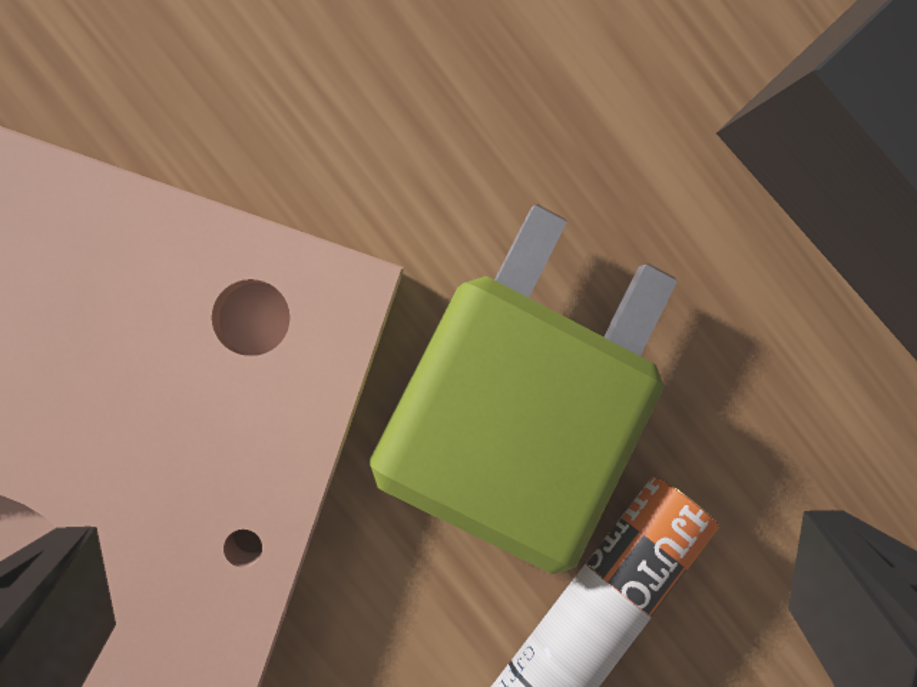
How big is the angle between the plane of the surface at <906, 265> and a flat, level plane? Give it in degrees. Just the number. 90
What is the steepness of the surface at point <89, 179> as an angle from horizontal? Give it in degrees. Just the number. 0
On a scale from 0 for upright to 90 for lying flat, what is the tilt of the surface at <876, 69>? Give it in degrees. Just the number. 90
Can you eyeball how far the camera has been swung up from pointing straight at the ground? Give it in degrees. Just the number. 6
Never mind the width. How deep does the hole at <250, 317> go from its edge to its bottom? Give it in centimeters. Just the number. 0.7
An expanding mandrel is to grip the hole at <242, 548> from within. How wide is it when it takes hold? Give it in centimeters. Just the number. 0.6
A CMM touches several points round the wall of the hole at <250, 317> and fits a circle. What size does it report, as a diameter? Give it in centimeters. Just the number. 1.3
